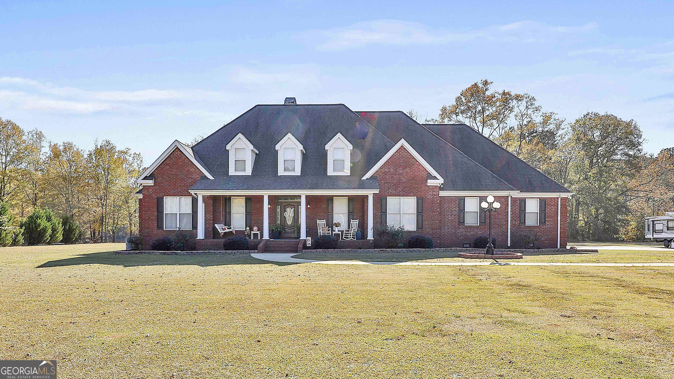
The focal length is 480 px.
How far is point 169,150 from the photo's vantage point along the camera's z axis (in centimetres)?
2631

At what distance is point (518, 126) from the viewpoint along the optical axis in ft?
166

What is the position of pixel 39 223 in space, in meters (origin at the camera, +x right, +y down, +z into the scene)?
(-21.05, 2.38, 34.12)

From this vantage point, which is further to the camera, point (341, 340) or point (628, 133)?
point (628, 133)

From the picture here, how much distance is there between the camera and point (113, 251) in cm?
2562

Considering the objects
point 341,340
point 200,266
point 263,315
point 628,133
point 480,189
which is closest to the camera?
point 341,340

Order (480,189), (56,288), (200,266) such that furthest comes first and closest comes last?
(480,189) > (200,266) > (56,288)

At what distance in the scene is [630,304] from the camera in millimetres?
9844

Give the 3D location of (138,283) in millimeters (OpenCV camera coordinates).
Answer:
(-5212, 2481, 12703)

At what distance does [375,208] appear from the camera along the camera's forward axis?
26266 mm

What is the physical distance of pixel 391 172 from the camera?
86.2 feet

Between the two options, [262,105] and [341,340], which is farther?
[262,105]

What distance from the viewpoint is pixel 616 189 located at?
44.3 m

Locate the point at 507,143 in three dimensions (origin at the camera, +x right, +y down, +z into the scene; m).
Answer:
(16.99, -4.57, 48.19)

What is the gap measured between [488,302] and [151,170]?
69.8 ft

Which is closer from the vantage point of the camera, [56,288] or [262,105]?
[56,288]

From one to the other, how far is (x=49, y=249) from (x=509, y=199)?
25991 millimetres

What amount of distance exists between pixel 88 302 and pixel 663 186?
1904 inches

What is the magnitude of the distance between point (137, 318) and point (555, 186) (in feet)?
84.4

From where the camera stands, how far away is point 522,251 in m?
24.1

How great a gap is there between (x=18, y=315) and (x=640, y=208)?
1883 inches

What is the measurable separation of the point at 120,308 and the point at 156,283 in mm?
3372

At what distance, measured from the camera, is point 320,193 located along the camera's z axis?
2548 cm
